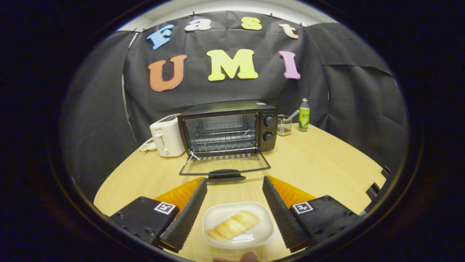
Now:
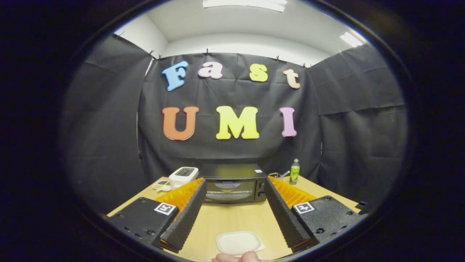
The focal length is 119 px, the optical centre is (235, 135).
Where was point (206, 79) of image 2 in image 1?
[194, 31]
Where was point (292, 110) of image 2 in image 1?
[292, 54]
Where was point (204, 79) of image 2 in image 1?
[192, 32]
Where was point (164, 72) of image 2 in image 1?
[149, 37]
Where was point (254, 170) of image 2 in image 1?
[255, 103]
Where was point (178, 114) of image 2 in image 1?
[164, 65]
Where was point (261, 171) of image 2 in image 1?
[263, 103]
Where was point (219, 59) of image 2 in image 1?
[207, 16]
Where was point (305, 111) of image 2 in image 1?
[307, 59]
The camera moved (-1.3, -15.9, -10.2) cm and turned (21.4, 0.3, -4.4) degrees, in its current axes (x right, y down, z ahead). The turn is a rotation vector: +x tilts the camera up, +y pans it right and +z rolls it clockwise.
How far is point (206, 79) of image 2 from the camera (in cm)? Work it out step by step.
In image 1: (194, 31)
Lens distortion: too large to triangulate
Depth by eye ~ 93.3 cm
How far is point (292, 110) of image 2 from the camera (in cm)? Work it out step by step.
In image 1: (292, 54)
Lens distortion: too large to triangulate
Depth by eye ~ 101.3 cm
